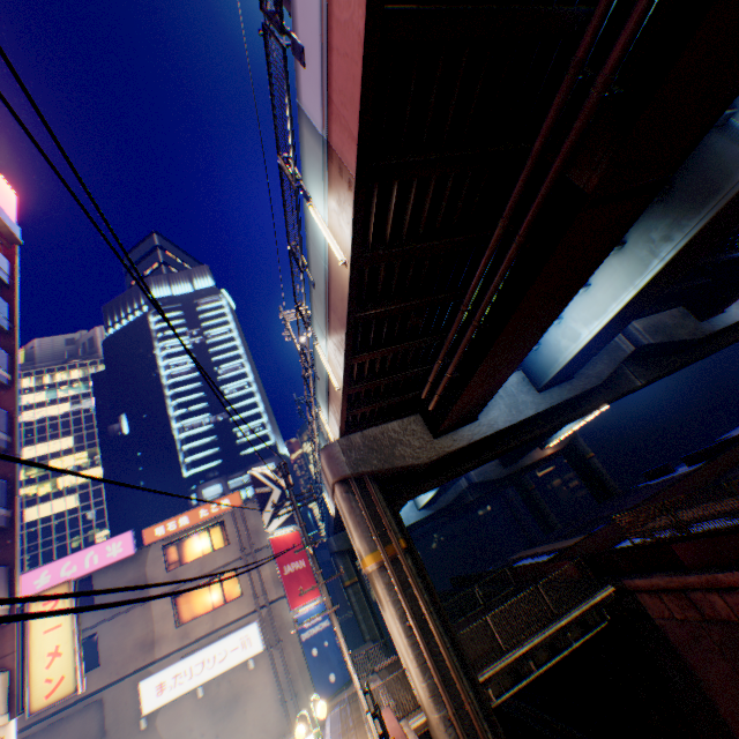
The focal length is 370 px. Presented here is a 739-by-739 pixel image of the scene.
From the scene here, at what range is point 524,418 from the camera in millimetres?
15688

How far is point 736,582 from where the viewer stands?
34.4ft

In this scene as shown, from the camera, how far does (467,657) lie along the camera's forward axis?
12.3 m

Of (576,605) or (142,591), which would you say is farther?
(142,591)

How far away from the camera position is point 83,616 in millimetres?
20422

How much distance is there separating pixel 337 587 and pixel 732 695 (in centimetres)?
6610

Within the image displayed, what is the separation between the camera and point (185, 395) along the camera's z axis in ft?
190

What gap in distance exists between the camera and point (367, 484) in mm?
13922

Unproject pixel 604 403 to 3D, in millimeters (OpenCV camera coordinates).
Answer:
(11834, 1716, 18609)

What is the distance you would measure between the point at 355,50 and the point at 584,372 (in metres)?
16.9

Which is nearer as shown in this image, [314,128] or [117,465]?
[314,128]

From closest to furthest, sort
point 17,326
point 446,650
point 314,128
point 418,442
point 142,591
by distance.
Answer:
1. point 314,128
2. point 446,650
3. point 418,442
4. point 17,326
5. point 142,591

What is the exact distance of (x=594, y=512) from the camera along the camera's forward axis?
3644 cm

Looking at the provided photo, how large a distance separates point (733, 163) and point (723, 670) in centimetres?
1518

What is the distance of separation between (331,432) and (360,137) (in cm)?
1241

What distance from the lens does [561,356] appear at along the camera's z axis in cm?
1452

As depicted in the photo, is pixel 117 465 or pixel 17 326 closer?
pixel 17 326

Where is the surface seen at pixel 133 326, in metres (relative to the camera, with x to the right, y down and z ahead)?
(-40.74, -7.47, 63.75)

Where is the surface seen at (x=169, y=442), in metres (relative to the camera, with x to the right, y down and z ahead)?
(-29.18, 10.68, 53.81)

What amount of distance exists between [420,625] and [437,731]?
9.22 feet

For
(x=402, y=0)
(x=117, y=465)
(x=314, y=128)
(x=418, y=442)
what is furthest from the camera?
(x=117, y=465)

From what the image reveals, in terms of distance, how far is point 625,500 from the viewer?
1313 inches

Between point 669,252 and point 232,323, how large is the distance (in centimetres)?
6490
